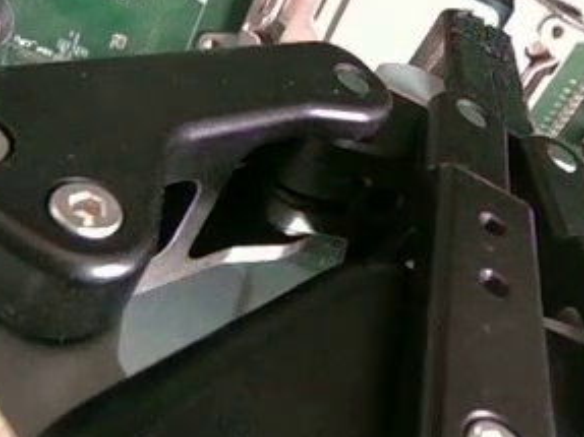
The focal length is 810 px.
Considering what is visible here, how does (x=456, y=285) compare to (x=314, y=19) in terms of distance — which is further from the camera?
(x=314, y=19)

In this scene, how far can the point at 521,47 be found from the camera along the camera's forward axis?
0.211 m

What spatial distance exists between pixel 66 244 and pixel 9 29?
0.185 meters

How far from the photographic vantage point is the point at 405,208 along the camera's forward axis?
106mm

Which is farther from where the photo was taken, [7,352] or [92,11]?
[92,11]

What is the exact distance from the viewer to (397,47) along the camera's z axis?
21.3 centimetres

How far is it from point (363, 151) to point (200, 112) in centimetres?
2.6

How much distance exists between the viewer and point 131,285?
0.253 feet

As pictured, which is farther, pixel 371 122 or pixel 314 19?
pixel 314 19

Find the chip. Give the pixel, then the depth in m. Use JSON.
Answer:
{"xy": [399, 7], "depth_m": 0.206}

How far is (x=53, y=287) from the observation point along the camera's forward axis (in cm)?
7.2

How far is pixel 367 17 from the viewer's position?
0.209 meters

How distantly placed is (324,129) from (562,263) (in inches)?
1.40

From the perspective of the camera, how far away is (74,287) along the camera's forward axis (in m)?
0.073

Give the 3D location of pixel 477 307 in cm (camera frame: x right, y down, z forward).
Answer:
(1.8, 0.9, 8.0)

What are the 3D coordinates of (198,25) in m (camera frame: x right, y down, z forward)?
(-0.026, -0.055, 0.228)

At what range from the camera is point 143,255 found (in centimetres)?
7.7

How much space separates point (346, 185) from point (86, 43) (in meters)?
0.149
